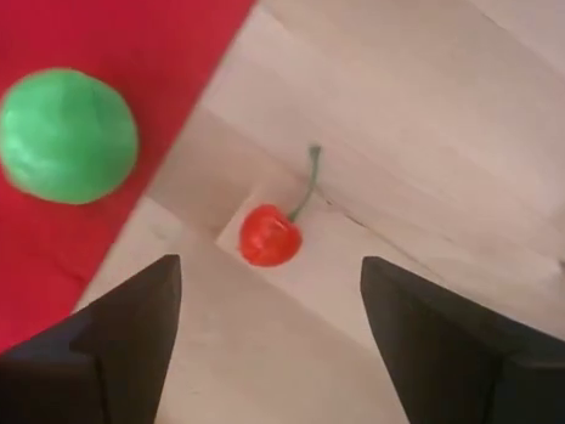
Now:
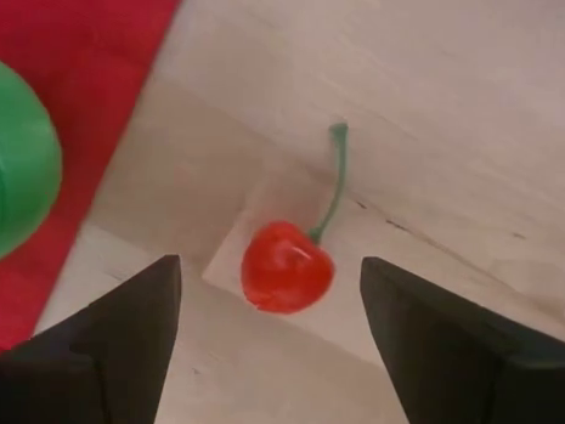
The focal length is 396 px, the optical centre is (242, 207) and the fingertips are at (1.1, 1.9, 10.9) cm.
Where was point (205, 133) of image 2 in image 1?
[226, 143]
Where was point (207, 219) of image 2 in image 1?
[222, 201]
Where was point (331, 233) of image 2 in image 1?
[306, 219]
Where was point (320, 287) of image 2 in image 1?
[290, 251]
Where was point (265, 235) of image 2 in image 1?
[258, 212]
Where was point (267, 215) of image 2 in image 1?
[262, 201]
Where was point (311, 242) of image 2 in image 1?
[288, 220]
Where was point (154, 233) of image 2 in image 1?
[186, 206]
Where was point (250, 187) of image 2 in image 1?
[252, 182]
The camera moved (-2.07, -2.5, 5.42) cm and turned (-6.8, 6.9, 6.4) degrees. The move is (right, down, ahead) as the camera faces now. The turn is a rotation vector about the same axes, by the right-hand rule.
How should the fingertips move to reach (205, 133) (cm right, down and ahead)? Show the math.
Match in image 1: (226, 143)
Lens distortion: small
With the camera's turn undone = (226, 143) rotated by (6.8, -6.9, -6.4) degrees = (167, 97)
Parallax in x = 167 - 205 = -38 px
Pixels from centre = 167 - 242 = -75 px
Depth = (focal length × move right - pixels from centre × move ahead) / parallax = (396 × (-2.07) - (-75) × 5.42) / (-38) = (-819.72 - (-406.5)) / (-38) = -413.22 / (-38) = 10.9 cm
Right of the camera = (x - centre x) × depth / focal length = (205 - 242) × 10.9 / 396 = -1.0 cm
Down from the camera = (y - centre y) × depth / focal length = (133 - 207) × 10.9 / 396 = -2.0 cm
Offset = (right, down, depth) - fingertips = (-1.0, -2.0, 10.9) - (1.1, 1.9, 10.9) = (-2.1, -3.9, 0.0) cm
Between the fingers? no
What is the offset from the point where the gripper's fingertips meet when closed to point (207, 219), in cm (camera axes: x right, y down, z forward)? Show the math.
Match in image 1: (222, 201)
Lens distortion: small
With the camera's turn undone = (222, 201) rotated by (6.8, -6.9, -6.4) degrees = (170, 158)
Parallax in y = 158 - 219 = -61 px
Pixels from centre = 158 - 207 = -49 px
Depth = (focal length × move down - pixels from centre × move ahead) / parallax = (396 × (-2.5) - (-49) × 5.42) / (-61) = (-990 - (-265.58)) / (-61) = -724.42 / (-61) = 11.9 cm
Right of the camera = (x - centre x) × depth / focal length = (207 - 242) × 11.9 / 396 = -1.1 cm
Down from the camera = (y - centre y) × depth / focal length = (219 - 207) × 11.9 / 396 = 0.4 cm
Offset = (right, down, depth) - fingertips = (-1.1, 0.4, 11.9) - (1.1, 1.9, 10.9) = (-2.2, -1.5, 1.0) cm
Between the fingers? maybe
